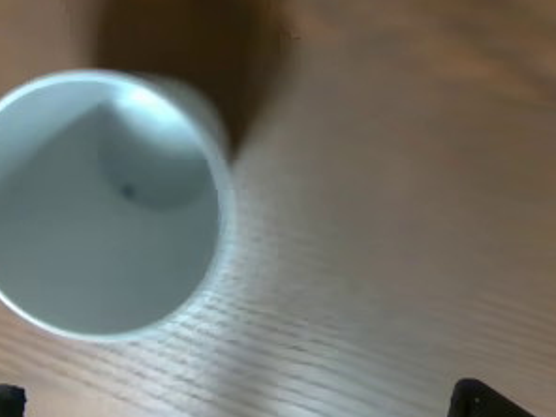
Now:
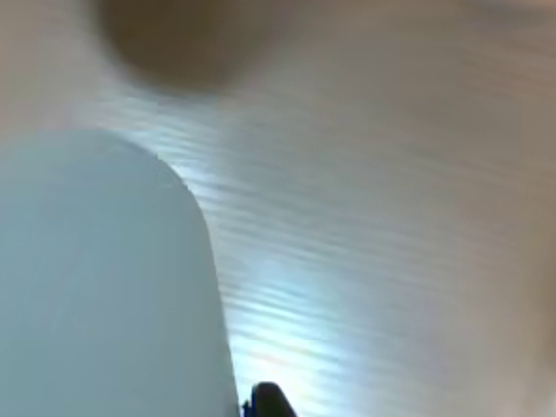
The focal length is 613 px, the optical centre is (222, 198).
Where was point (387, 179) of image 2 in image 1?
[498, 246]
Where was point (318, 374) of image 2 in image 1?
out of view
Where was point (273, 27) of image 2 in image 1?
[411, 104]
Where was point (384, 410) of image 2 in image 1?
out of view
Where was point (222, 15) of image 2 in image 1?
[368, 91]
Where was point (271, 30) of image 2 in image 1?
[409, 107]
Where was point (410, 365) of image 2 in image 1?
out of view
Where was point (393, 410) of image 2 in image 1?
out of view
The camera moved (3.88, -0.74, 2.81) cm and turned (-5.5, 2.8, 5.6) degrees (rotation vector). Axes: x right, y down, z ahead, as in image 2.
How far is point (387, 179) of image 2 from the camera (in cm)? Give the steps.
Match in image 1: (498, 246)
Lens distortion: small
With the camera's turn undone = (498, 246) rotated by (5.5, -2.8, -5.6) degrees = (463, 162)
Disparity in x = 463 - 387 = 76 px
Pixels from centre = 463 - 222 = 241 px
Depth = (focal length * move right - pixels from centre * move ahead) / disparity = (613 * 3.88 - 241 * 2.81) / 76 = (2378.44 - 677.21) / 76 = 1701.23 / 76 = 22.4 cm
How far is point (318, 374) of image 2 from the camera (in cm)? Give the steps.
Match in image 1: out of view, so can't triangulate
Depth: about 25.2 cm
